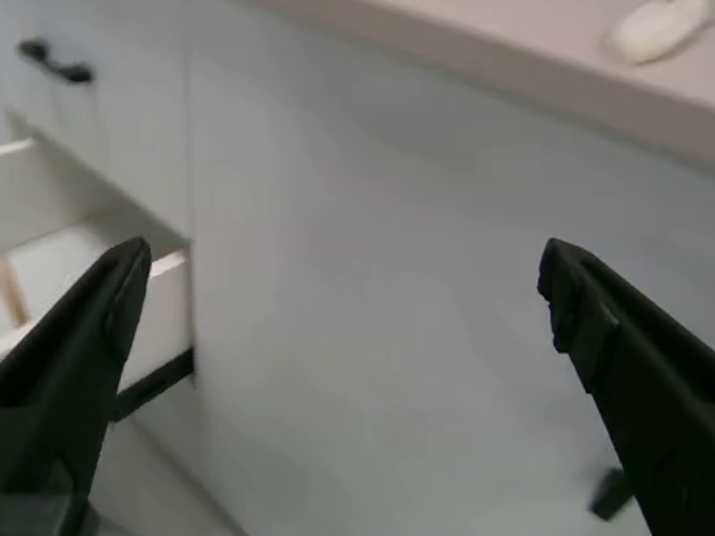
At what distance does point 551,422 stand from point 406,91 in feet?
0.622

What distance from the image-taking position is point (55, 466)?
2.84 inches

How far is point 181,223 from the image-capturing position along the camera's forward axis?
440 millimetres

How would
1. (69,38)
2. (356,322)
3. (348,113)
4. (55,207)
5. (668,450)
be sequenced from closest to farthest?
(668,450) → (348,113) → (356,322) → (69,38) → (55,207)

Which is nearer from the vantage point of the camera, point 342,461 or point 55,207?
point 342,461

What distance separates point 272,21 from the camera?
0.916 ft

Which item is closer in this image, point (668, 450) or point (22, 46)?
point (668, 450)

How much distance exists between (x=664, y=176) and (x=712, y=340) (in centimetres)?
7.2

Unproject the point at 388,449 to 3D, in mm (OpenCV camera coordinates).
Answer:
(21, 136, 387)

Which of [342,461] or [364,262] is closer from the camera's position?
[364,262]

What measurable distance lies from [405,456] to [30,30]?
52.9cm

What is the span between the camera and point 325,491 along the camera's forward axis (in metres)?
0.481

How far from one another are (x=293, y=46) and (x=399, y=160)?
8.7 centimetres

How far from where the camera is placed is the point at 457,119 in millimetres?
240

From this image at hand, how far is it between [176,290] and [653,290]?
1.316ft

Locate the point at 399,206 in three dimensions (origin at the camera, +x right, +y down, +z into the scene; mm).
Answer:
(21, -34, 282)

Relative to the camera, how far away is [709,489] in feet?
0.243

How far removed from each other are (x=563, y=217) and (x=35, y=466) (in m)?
0.217

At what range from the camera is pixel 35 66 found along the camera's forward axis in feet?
1.648

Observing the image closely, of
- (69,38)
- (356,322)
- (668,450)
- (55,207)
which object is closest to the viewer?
(668,450)

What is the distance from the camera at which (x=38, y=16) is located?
452 millimetres

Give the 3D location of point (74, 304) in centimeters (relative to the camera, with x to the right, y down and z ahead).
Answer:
(-5.3, 0.7, 9.0)

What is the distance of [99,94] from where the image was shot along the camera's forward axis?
0.440 m
